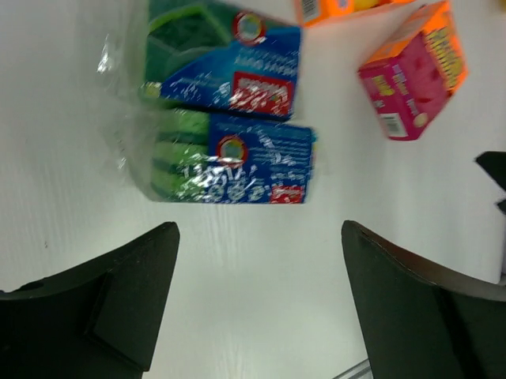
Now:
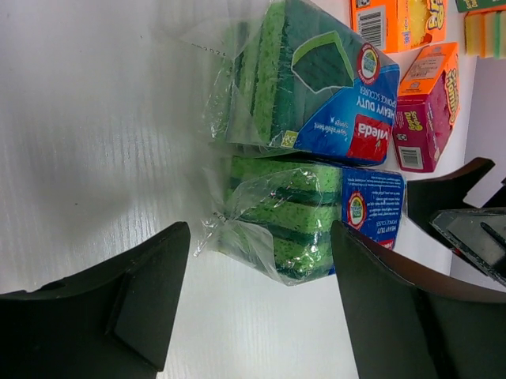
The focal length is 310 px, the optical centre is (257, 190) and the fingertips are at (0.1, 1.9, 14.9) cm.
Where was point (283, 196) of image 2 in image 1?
[154, 136]
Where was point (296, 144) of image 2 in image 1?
[162, 95]
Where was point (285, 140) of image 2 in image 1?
[148, 91]
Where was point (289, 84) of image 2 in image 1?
[149, 46]
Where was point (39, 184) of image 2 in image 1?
out of view
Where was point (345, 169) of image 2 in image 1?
[215, 115]
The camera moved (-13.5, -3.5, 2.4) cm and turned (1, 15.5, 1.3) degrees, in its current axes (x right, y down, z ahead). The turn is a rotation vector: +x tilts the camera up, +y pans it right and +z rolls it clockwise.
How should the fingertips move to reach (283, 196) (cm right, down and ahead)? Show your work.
Match in image 1: (154, 136)
Lens distortion: small
With the camera's turn undone = (154, 136) rotated by (-1, -15.5, -1.3) degrees = (48, 138)
Disparity in x = 48 - 283 = -235 px
Pixels from centre = 48 - 257 = -209 px
Depth = (focal length × move right - pixels from centre × move ahead) / disparity = (310 × (-13.5) - (-209) × 2.4) / (-235) = (-4185 - (-501.6)) / (-235) = -3683.4 / (-235) = 15.7 cm
Right of the camera = (x - centre x) × depth / focal length = (283 - 257) × 15.7 / 310 = 1.3 cm
Down from the camera = (y - centre y) × depth / focal length = (196 - 190) × 15.7 / 310 = 0.3 cm
Offset = (right, down, depth) - fingertips = (1.3, 0.3, 15.7) - (0.1, 1.9, 14.9) = (1.2, -1.6, 0.8) cm
If I closed now, would that point be between the fingertips? no
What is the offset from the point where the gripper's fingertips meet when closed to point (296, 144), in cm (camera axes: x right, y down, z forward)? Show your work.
Match in image 1: (162, 95)
Lens distortion: small
With the camera's turn undone = (162, 95) rotated by (-1, -15.5, -1.3) degrees = (58, 92)
Disparity in x = 58 - 296 = -238 px
Pixels from centre = 58 - 257 = -199 px
Depth = (focal length × move right - pixels from centre × move ahead) / disparity = (310 × (-13.5) - (-199) × 2.4) / (-238) = (-4185 - (-477.6)) / (-238) = -3707.4 / (-238) = 15.6 cm
Right of the camera = (x - centre x) × depth / focal length = (296 - 257) × 15.6 / 310 = 2.0 cm
Down from the camera = (y - centre y) × depth / focal length = (144 - 190) × 15.6 / 310 = -2.3 cm
Offset = (right, down, depth) - fingertips = (2.0, -2.3, 15.6) - (0.1, 1.9, 14.9) = (1.9, -4.2, 0.7) cm
If I closed now, would that point be between the fingertips? no
